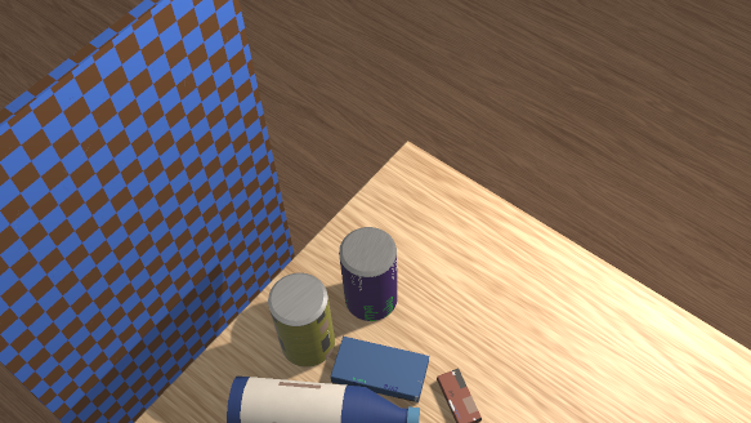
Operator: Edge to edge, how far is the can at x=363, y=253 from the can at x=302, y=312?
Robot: about 3.2 centimeters
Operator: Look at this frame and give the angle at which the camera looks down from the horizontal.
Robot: about 57°
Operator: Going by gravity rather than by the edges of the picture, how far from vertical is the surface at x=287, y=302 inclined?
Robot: about 90°
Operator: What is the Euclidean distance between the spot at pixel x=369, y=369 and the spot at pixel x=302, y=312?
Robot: about 12.7 centimeters
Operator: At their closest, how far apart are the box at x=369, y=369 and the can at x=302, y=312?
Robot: about 0.9 centimeters
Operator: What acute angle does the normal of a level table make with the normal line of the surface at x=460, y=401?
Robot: about 0°
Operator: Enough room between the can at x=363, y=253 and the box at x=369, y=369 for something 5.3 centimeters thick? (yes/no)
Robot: no
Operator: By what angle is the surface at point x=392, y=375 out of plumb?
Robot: about 90°
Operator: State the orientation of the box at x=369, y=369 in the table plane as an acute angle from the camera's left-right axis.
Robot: about 15°
